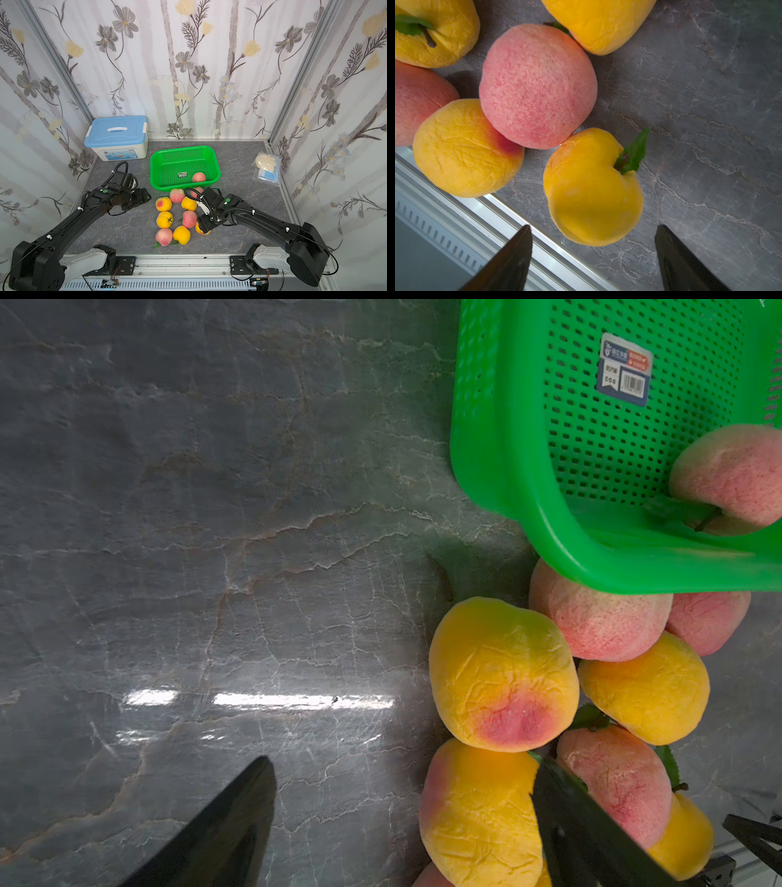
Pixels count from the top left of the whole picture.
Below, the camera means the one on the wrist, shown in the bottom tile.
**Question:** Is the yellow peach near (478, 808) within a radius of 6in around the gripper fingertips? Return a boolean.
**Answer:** True

